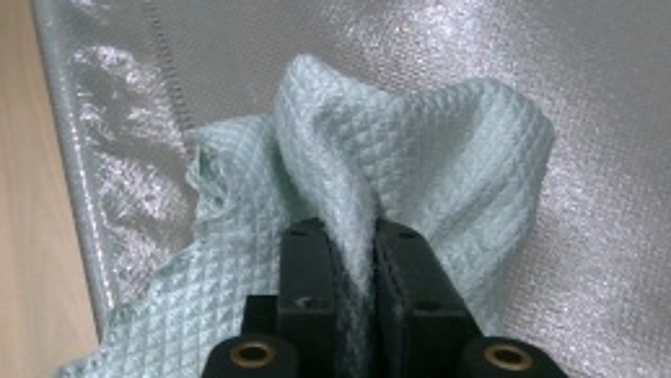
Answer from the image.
The actual distance between pixel column 599, row 355 and the cloth at column 405, row 159 is close to 21 cm.
The actual distance between pixel column 255, row 22 and pixel column 265, row 242 is close to 28 cm.
The actual distance between pixel column 330, row 330 and pixel column 136, row 182 is close to 28 cm.
The actual distance between pixel column 602, row 89 and pixel column 648, row 226 is close to 9 cm.
The photo places pixel column 599, row 355 at a depth of 29 cm.
The estimated depth of the cloth at column 405, row 159 from the camera is 15 cm.
The camera's distance to pixel column 602, row 89 comes out to 37 cm.
